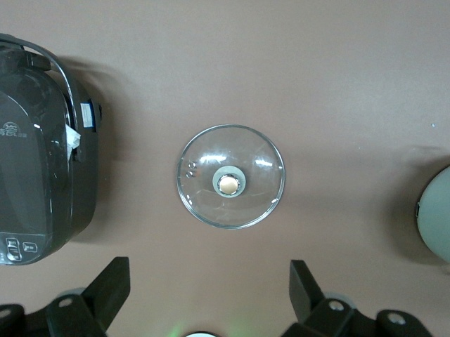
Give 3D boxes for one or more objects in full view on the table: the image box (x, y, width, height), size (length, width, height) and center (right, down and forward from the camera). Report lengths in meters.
1. glass pot lid: [176, 124, 109, 105], [0.237, 0.233, 0.053], [0.012, 0.027, 0.590] m

